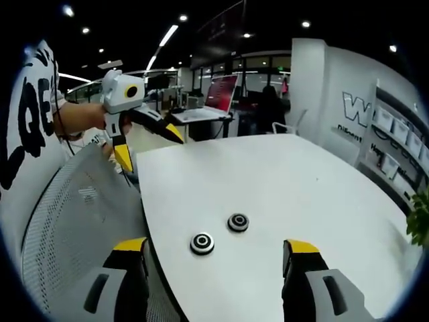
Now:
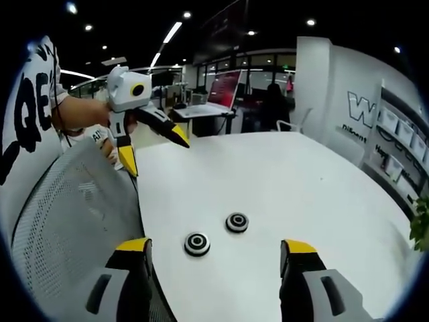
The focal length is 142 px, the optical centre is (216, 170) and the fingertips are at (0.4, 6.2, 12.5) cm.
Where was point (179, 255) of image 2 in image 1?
[186, 254]
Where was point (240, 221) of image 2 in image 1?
[241, 221]
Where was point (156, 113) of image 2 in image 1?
[150, 113]
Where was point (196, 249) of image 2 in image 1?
[201, 248]
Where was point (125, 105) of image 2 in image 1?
[119, 107]
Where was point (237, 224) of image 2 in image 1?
[238, 224]
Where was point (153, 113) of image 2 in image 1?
[146, 113]
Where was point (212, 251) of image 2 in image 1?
[216, 250]
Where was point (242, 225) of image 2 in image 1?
[243, 225]
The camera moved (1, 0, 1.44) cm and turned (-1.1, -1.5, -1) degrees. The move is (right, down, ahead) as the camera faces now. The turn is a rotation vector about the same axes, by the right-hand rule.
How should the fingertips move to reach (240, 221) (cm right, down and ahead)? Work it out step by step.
In image 1: (241, 221)
Lens distortion: small
Without the rotation = (241, 221) rotated by (1.1, 1.5, 1) degrees = (244, 219)
Disparity in x = 244 − 240 = 4 px, too small to triangulate
Estimated depth ≈ 25.6 cm
Right of the camera ≈ 4.6 cm
Down from the camera ≈ 9.6 cm
Offset = (right, down, depth) − fingertips = (4.6, 9.6, 25.6) − (0.4, 6.2, 12.5) = (4.2, 3.4, 13.1) cm
Is that point where the fingertips would close? no
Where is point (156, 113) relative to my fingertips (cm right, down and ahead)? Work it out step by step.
In image 1: (150, 113)
Lens distortion: too large to triangulate
Estimated depth ≈ 22.8 cm
Right of the camera ≈ -10.9 cm
Down from the camera ≈ -10.4 cm
Offset = (right, down, depth) − fingertips = (-10.9, -10.4, 22.8) − (0.4, 6.2, 12.5) = (-11.3, -16.6, 10.3) cm
Is that point where the fingertips would close? no
